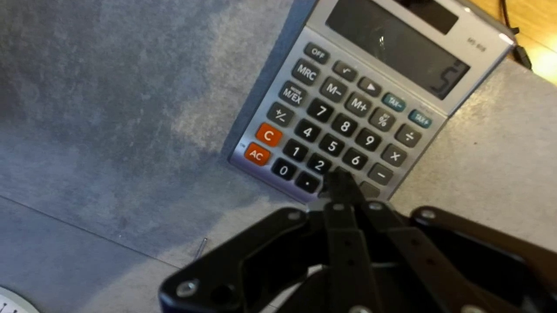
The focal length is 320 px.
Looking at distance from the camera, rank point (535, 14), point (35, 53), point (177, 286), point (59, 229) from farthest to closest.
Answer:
point (535, 14) → point (59, 229) → point (35, 53) → point (177, 286)

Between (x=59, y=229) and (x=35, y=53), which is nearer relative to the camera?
(x=35, y=53)

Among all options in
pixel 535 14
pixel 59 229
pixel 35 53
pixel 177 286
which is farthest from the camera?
pixel 535 14

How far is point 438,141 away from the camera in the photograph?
0.211 meters

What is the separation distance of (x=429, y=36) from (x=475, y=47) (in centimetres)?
2.6

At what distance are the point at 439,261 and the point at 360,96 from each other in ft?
0.386

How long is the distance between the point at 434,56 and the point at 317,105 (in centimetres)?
7.1

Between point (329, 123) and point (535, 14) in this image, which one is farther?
point (535, 14)

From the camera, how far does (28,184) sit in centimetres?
21.2

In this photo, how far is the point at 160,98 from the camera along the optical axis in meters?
0.200

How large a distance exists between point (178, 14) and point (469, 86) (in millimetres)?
175

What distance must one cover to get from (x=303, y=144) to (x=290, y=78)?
0.132 feet

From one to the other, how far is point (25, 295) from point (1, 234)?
0.048 metres

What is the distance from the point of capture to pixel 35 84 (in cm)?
19.7

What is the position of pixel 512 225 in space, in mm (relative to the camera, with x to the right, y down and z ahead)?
(164, 48, 227)

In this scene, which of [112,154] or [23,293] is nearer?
[112,154]

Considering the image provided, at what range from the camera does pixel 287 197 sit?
218 mm

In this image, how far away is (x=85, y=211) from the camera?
0.217m

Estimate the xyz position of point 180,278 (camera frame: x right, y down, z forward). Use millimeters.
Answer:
(-28, 34, 89)

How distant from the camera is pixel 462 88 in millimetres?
186

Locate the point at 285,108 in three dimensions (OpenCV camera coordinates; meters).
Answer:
(0.002, -0.030, 0.188)

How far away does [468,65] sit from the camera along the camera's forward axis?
7.11 inches

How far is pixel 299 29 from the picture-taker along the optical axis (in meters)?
0.179
